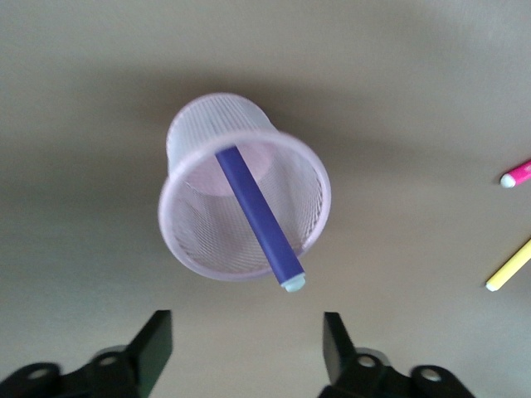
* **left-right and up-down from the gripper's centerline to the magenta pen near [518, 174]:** right: 0.28 meters; up: 0.08 meters
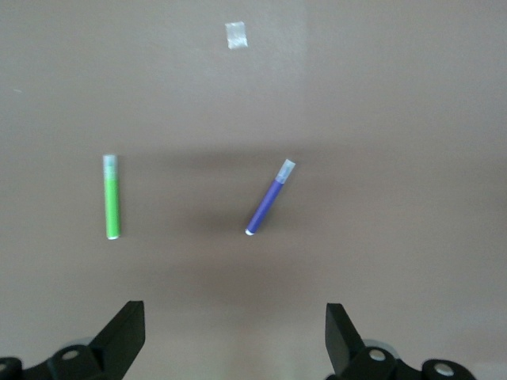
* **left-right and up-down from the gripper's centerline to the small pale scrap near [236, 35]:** left: 0.02 meters; up: 0.25 meters
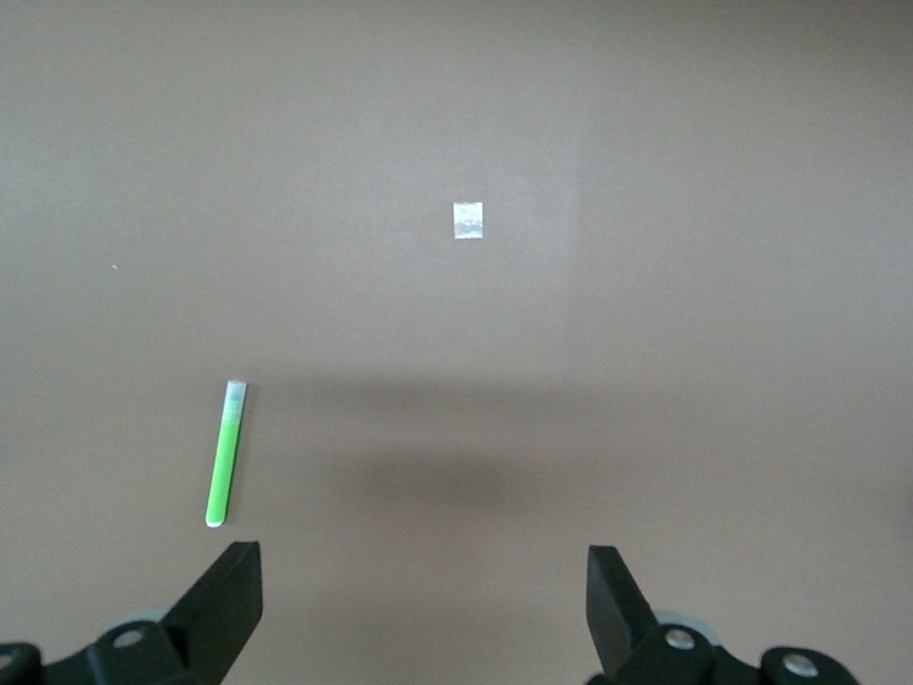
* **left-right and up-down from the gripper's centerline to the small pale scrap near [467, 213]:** right: 0.01 meters; up: 0.15 meters
